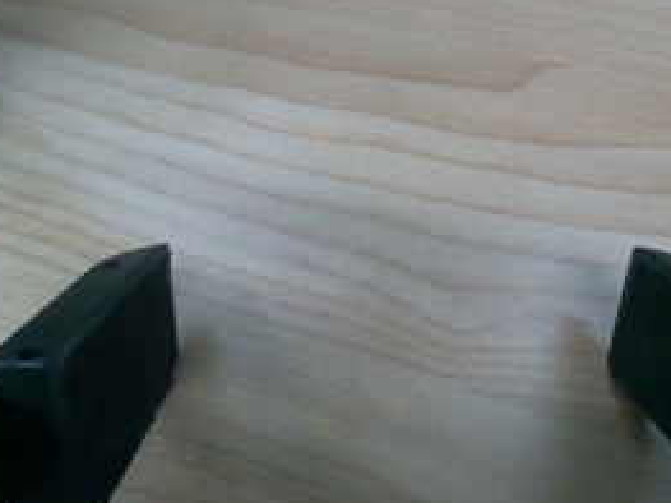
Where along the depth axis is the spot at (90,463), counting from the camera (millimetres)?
Roughly 64 millimetres.
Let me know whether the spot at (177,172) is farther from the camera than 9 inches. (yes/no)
no
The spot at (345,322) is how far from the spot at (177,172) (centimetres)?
~5.1 centimetres
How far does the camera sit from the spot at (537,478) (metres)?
Around 0.092 metres.
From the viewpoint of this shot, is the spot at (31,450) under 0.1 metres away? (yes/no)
yes
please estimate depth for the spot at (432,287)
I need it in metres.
Somewhere near 0.108 metres.
